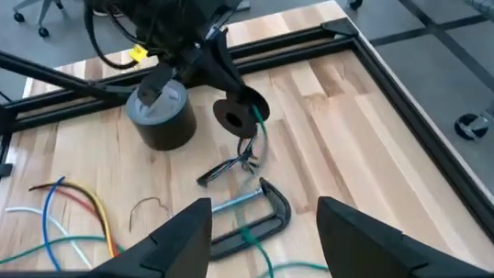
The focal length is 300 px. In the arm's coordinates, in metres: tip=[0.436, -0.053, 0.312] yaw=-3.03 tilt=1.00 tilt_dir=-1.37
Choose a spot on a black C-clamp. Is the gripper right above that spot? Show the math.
Black C-clamp: pixel (278, 216)
Where the gripper would land: below the picture
Gap right in the picture ≈ 0.011 m
Gap up in the picture ≈ 0.141 m
Picture right, in the arm's axes = (cos(yaw), sin(yaw)) = (cos(-3.03), sin(-3.03)) = (-0.994, -0.111)
Picture up, in the arm's axes = (-sin(yaw), cos(yaw)) = (0.111, -0.994)
Move = gap right × picture right + gap up × picture up = 0.011 × (-0.994, -0.111) + 0.141 × (0.111, -0.994) = (0.005, -0.141) m
Goal = tip + move = (0.436, -0.053) + (0.005, -0.141) = (0.441, -0.194) m
Length of the move = √(0.005² + (-0.141)²) = 0.141 m
Lined up (within 0.02 m)? 0.141 ≥ 0.02, so no
